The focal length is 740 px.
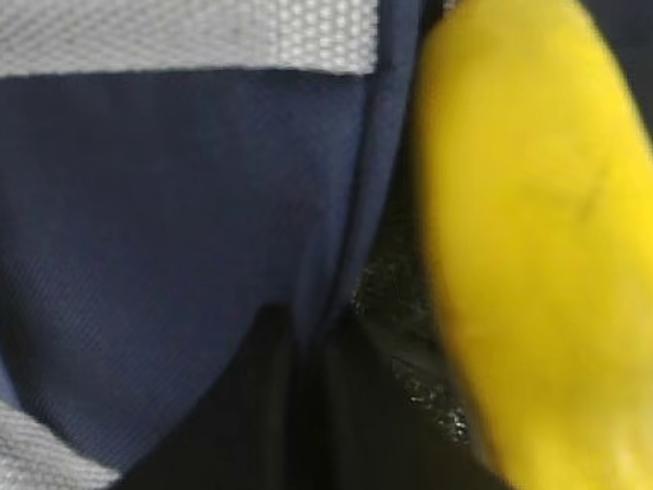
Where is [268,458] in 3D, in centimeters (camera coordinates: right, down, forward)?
(-0.6, 2.1, 7.5)

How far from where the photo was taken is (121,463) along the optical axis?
154 millimetres

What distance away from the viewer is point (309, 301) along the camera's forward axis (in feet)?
0.384

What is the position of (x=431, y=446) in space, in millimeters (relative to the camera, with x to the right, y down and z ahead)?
(11, 21, 80)

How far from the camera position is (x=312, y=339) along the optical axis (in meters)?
0.106

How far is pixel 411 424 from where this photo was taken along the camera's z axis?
8.4 cm

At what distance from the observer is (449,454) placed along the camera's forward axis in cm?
7.8

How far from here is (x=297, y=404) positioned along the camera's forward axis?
0.107m

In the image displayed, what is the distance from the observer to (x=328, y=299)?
114 millimetres

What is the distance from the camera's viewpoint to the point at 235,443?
0.078 m

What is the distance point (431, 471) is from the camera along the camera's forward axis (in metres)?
0.074

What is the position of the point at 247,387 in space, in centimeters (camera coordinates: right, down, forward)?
(-0.9, 1.7, 9.0)
